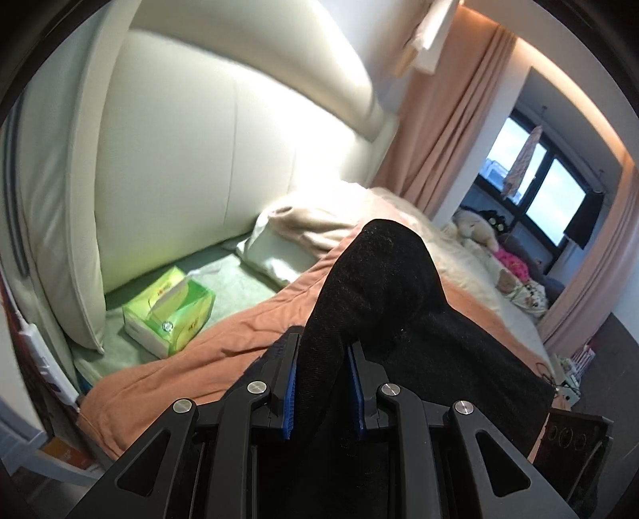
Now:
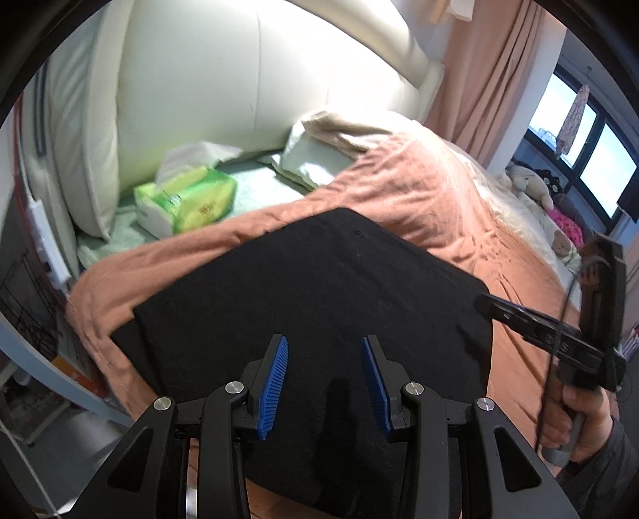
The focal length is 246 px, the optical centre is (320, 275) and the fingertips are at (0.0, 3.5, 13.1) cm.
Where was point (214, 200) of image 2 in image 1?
[197, 316]
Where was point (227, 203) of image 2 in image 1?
[207, 313]
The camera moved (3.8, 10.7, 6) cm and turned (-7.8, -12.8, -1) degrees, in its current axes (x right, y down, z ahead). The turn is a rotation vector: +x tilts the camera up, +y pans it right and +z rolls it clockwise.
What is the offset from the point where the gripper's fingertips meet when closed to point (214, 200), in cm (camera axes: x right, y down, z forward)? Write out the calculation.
In image 1: (197, 316)
Lens distortion: too large to triangulate
Estimated depth ~ 28.4 cm
Right of the camera ~ -13.7 cm
Down from the camera ~ -9.6 cm
Offset = (right, down, depth) - fingertips = (-13.7, -9.6, 28.4) - (0.0, 3.5, 13.1) = (-13.7, -13.1, 15.3) cm
Between the fingers? no
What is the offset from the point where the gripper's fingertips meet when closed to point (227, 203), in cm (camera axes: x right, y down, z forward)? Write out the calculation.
In image 1: (207, 313)
Lens distortion: too large to triangulate
Estimated depth ~ 31.4 cm
Right of the camera ~ -12.9 cm
Down from the camera ~ -10.1 cm
Offset = (right, down, depth) - fingertips = (-12.9, -10.1, 31.4) - (0.0, 3.5, 13.1) = (-12.9, -13.6, 18.3) cm
Between the fingers? no
